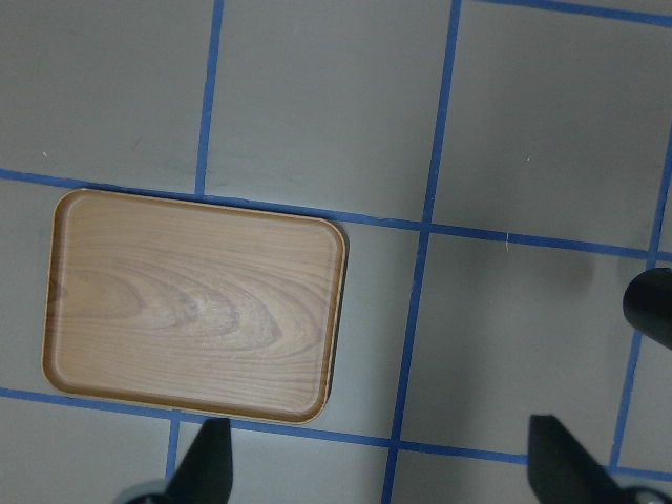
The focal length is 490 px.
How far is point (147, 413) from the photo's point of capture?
536 mm

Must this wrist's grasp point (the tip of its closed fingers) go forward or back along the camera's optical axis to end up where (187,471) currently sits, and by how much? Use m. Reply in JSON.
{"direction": "back", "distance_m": 0.044}

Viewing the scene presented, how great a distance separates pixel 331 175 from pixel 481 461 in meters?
0.35

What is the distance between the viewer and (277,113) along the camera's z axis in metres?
0.51

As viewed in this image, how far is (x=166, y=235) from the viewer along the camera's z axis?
51.9 centimetres

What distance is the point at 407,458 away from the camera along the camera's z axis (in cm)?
53.6

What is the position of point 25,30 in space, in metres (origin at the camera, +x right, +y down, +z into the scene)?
(-0.330, -0.231, 0.506)

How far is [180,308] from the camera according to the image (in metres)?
0.53

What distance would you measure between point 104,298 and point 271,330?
0.18 metres

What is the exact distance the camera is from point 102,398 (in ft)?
1.75

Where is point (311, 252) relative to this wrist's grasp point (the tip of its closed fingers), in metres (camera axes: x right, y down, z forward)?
(-0.043, -0.057, 0.358)

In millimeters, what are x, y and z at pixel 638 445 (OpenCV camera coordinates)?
(328, 214, 531)

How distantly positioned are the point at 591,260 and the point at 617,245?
0.03 m

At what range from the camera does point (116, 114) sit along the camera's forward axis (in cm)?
51.2

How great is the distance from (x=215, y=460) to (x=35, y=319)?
0.50 metres

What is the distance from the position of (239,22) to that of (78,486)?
1.769 ft

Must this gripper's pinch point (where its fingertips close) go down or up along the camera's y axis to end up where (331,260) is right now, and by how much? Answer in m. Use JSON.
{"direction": "up", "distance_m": 0.048}

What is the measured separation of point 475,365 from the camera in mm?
527

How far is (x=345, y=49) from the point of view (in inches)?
19.80

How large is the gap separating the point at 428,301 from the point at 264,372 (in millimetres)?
194

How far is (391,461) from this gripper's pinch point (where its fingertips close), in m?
0.42

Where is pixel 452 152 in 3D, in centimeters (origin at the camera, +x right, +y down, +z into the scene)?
(11.7, -10.3, 51.0)

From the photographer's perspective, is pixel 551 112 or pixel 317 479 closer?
pixel 551 112
